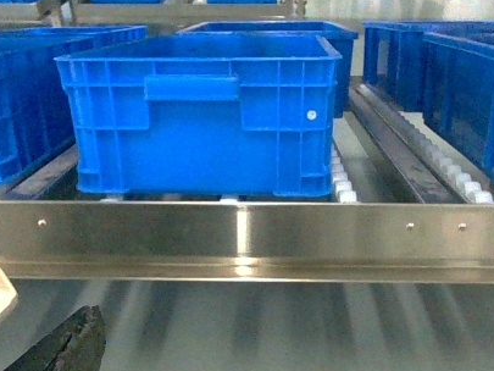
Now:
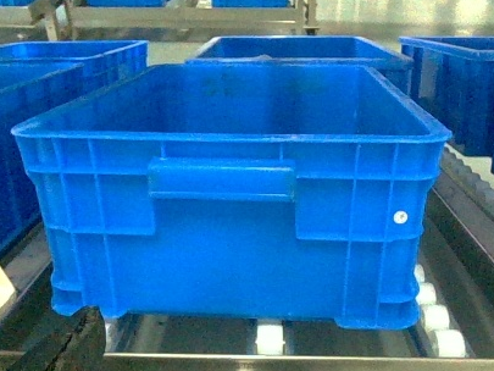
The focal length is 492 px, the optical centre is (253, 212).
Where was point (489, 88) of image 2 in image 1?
[419, 55]
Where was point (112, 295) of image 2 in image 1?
[120, 176]
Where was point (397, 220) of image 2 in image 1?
[309, 117]
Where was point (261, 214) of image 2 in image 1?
[219, 113]
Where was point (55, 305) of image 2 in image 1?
[80, 187]
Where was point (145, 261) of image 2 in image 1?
[142, 150]
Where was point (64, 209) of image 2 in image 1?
[87, 113]
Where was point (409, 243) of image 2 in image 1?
[319, 134]
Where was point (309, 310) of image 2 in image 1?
[255, 186]
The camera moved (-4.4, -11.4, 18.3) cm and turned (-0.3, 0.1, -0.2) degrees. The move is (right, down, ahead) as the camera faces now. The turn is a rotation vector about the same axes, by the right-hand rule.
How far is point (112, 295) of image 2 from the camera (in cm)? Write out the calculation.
Match in image 1: (120, 176)
Lens distortion: small
Without the rotation = (120, 176) rotated by (0.3, -0.1, 0.2) degrees = (119, 173)
Shift in y = 173 − 295 = -122 px
Pixels from centre = 173 − 212 = -39 px
Depth = (focal length × move down − pixels from centre × move ahead) ÷ shift = (492 × (-11.4) − (-39) × 18.3) ÷ (-122) = (-5608.8 − (-713.7)) ÷ (-122) = -4895.1 ÷ (-122) = 40.1 cm
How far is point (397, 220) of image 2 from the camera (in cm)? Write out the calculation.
Match in image 1: (309, 117)
Lens distortion: small
Without the rotation = (309, 117) rotated by (0.3, -0.1, 0.2) degrees = (309, 115)
Shift in y = 115 − 220 = -105 px
Pixels from centre = 115 − 212 = -97 px
Depth = (focal length × move down − pixels from centre × move ahead) ÷ shift = (492 × (-11.4) − (-97) × 18.3) ÷ (-105) = (-5608.8 − (-1775.1)) ÷ (-105) = -3833.7 ÷ (-105) = 36.5 cm
